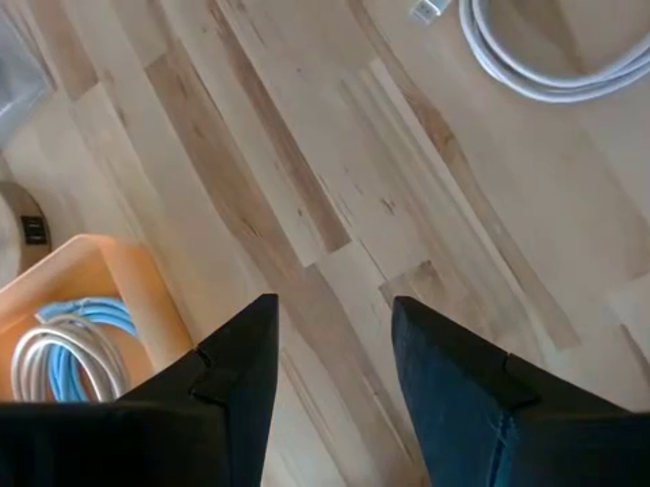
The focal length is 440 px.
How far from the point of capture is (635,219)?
0.302 metres

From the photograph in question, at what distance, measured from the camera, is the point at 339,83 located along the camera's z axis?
347mm

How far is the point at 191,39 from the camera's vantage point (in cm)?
37.7

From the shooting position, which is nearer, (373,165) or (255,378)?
(255,378)

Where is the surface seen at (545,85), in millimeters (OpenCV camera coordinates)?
(150, -108, 308)

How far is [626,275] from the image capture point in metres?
0.303

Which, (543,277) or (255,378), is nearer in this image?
(255,378)

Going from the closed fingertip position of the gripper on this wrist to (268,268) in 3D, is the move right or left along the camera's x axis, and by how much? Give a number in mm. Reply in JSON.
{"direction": "left", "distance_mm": 50}

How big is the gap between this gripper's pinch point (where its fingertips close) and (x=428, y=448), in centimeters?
3.5

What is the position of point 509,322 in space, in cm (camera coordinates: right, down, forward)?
(13.1, 5.6, 31.8)

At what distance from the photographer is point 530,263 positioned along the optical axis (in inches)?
12.43

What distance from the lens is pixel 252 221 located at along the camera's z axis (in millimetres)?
363

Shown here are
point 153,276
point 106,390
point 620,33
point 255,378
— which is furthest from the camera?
point 153,276

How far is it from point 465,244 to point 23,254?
0.383 m

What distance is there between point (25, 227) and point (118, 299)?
0.371 ft

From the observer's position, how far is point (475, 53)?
316mm

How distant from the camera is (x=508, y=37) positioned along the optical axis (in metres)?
0.320

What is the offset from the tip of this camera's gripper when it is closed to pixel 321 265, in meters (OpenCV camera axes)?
(-0.007, -0.002, 0.240)

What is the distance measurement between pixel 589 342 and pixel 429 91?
0.210 meters

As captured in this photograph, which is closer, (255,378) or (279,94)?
(255,378)

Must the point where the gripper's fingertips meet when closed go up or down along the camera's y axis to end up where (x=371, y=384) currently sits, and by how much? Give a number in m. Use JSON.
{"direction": "down", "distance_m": 0.089}

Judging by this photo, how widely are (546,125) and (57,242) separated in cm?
43.2

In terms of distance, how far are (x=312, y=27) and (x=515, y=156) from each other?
18.6cm

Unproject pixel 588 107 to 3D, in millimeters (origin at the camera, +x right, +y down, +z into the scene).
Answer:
(179, -93, 308)

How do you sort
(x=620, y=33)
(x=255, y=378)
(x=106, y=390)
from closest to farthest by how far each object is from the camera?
1. (x=255, y=378)
2. (x=620, y=33)
3. (x=106, y=390)

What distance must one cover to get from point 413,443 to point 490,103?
25.7 cm

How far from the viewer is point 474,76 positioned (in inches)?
12.80
